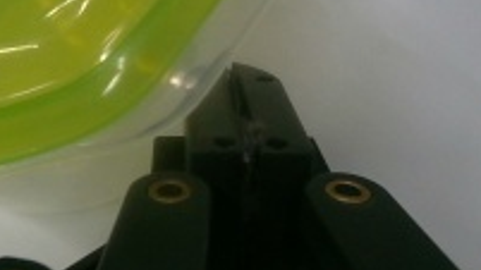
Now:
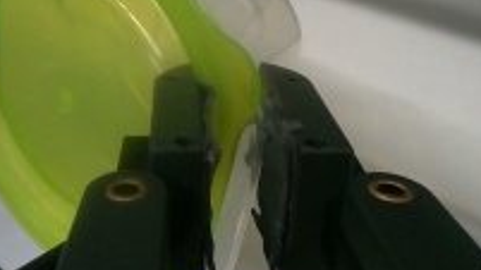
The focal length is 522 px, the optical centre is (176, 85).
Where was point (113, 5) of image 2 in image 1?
moved
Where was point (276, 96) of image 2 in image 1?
on the gripper
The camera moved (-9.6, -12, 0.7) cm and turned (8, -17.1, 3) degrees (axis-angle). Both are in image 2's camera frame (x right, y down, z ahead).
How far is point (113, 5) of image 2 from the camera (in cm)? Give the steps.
Same point in image 1: it moved, so can't triangulate
Depth ≈ 12.2 cm
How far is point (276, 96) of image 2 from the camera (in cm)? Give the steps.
Same point in image 1: it moves with the camera, so can't triangulate
Depth ≈ 9.3 cm
